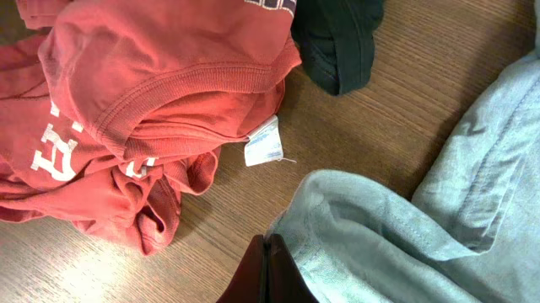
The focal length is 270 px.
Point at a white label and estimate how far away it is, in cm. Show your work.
Location: (263, 150)
Edges: (244, 155), (280, 140)
Size in pixels = √((280 − 244)² + (155 − 140)²) = 39 px
Physical size ≈ 3.2 cm
Depth = focal length × physical size / size in pixels = 270 × 3.2 / 39 = 22.2 cm
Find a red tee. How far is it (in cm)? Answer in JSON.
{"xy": [152, 84], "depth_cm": 17.6}
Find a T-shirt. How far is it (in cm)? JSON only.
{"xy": [380, 244], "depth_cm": 19.0}
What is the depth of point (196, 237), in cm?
23.8
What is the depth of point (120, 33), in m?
0.169
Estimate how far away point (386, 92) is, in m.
0.216
